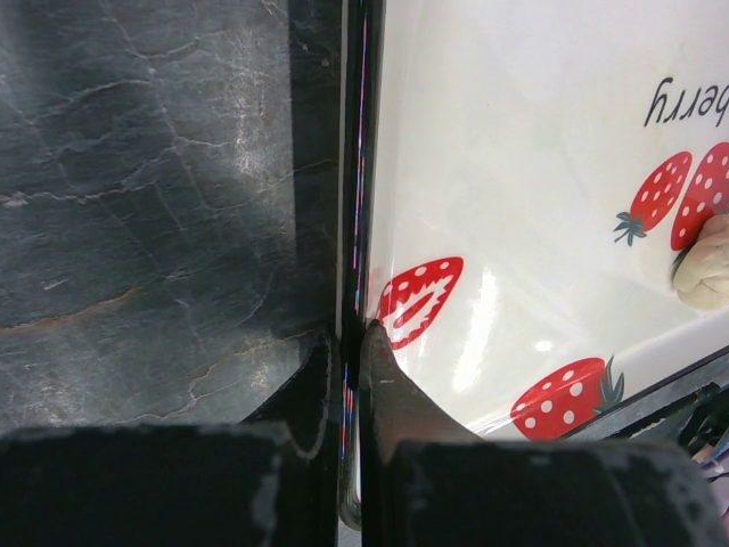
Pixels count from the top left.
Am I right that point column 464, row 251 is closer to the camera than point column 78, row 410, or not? No.
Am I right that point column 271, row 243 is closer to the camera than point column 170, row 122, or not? No.
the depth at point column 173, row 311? Roughly 4.8 inches.
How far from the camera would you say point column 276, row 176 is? Roughly 4.6 inches.
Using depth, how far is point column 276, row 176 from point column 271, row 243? Roughly 0.7 inches.
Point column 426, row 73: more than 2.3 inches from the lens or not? Yes.
